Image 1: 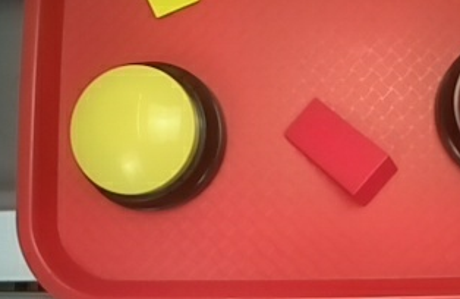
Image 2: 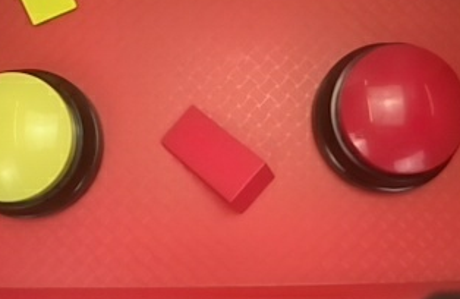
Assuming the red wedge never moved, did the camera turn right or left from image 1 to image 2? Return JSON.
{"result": "right"}
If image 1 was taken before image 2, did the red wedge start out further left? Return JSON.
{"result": "no"}
